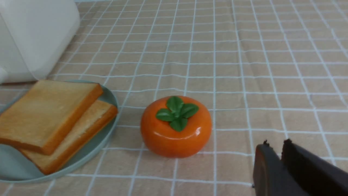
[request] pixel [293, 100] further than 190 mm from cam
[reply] Yes
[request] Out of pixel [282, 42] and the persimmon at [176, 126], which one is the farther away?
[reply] pixel [282, 42]
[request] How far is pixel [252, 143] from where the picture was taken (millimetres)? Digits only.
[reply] 322
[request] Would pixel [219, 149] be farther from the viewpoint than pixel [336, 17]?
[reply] No
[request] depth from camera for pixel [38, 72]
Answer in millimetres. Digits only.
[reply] 416
